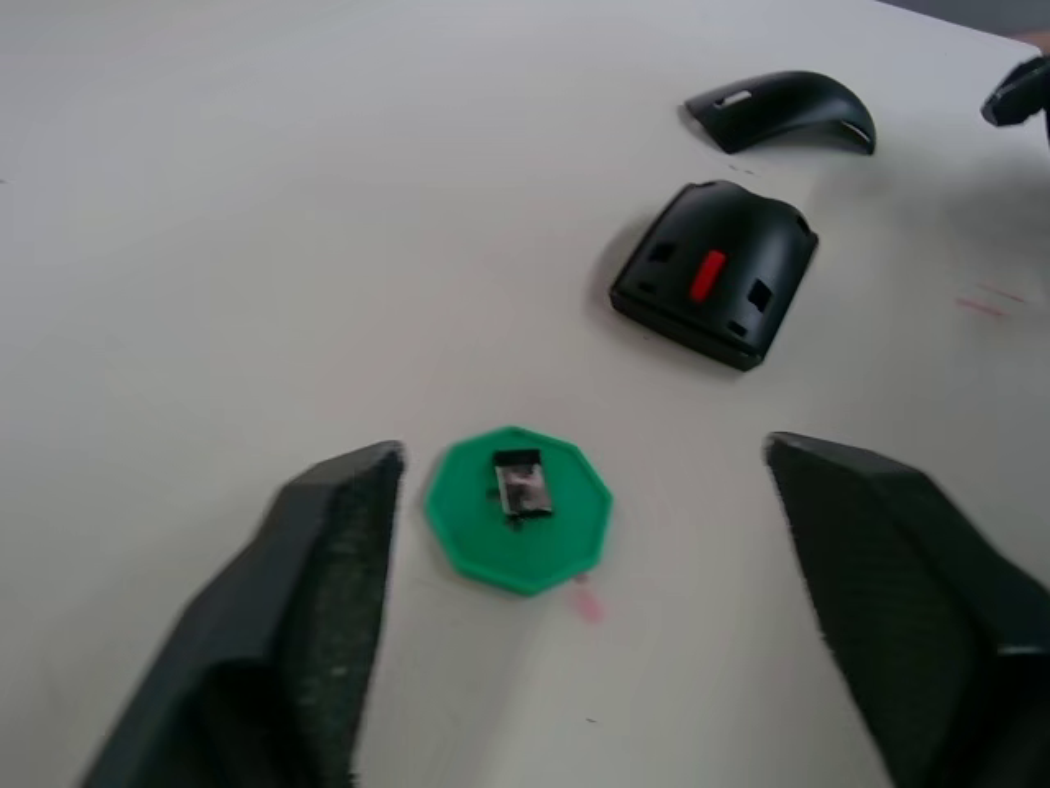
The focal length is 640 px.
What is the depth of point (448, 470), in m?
0.172
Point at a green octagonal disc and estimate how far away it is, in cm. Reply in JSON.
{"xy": [527, 558], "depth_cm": 15.7}
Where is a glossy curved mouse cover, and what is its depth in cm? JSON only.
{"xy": [745, 114], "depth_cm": 33.0}
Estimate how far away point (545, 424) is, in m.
0.191
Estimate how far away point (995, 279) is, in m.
0.280
